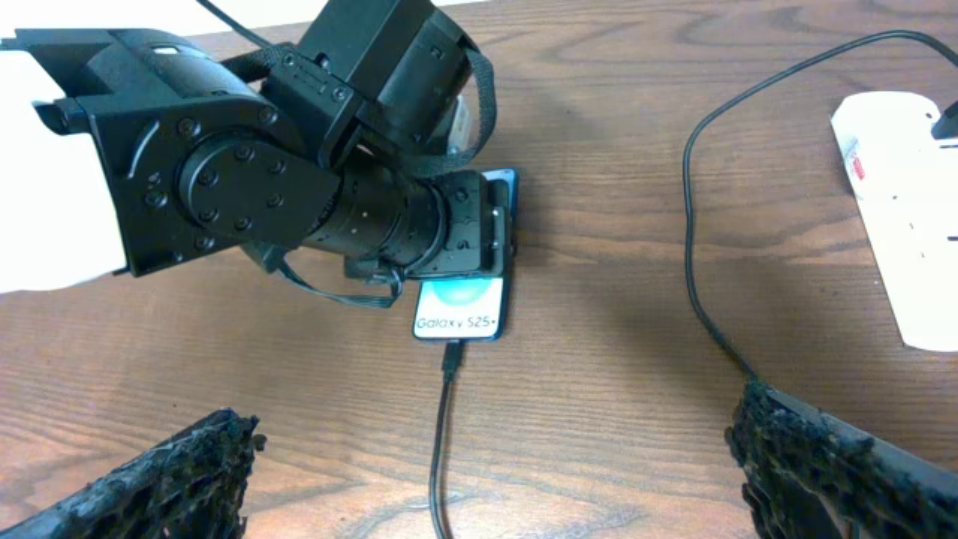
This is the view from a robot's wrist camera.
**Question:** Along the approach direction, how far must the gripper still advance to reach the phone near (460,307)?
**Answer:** 26.5 centimetres in the pointing direction.

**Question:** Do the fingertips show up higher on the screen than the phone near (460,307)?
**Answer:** No.

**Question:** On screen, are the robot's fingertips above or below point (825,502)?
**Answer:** In the camera image, the robot's fingertips are above point (825,502).

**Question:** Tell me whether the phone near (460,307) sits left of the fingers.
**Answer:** Yes

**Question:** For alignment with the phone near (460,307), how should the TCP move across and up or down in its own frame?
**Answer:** You'd move 1.3 centimetres to the left and 11.8 centimetres down.

